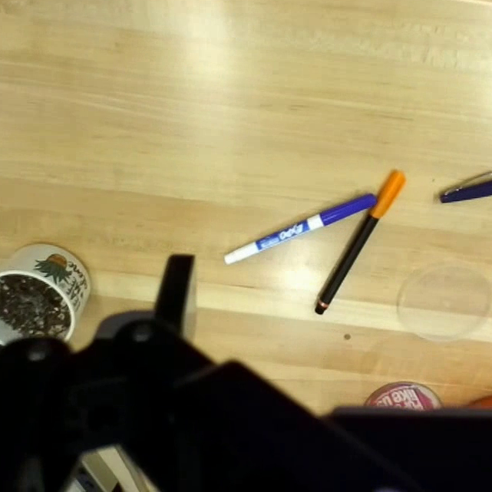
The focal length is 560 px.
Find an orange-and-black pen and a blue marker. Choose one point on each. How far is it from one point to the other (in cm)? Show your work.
Orange-and-black pen: pixel (396, 179), depth ≈ 44.6 cm
Blue marker: pixel (361, 203), depth ≈ 45.2 cm
Gap in the image plane ≈ 3.2 cm
Depth gap = 45.2 - 44.6 = 0.6 cm
Distance = √(gap in the image plane² + depth gap²) = √(3.2² + 0.6²) = 3.3 cm
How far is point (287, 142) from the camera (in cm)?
44.3
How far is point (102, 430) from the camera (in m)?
0.112
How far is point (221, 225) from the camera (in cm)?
47.4
